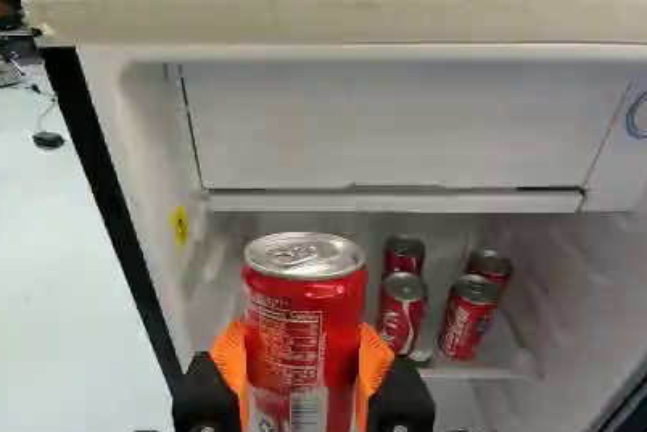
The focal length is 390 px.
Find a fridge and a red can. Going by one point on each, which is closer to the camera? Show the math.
Fridge: pixel (607, 137), depth ≈ 30.3 cm
Red can: pixel (404, 290), depth ≈ 46.4 cm
Compare the depths: 30.3 < 46.4
Answer: fridge
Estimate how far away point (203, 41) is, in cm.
19.6
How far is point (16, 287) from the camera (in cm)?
124.4
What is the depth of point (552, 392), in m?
0.461
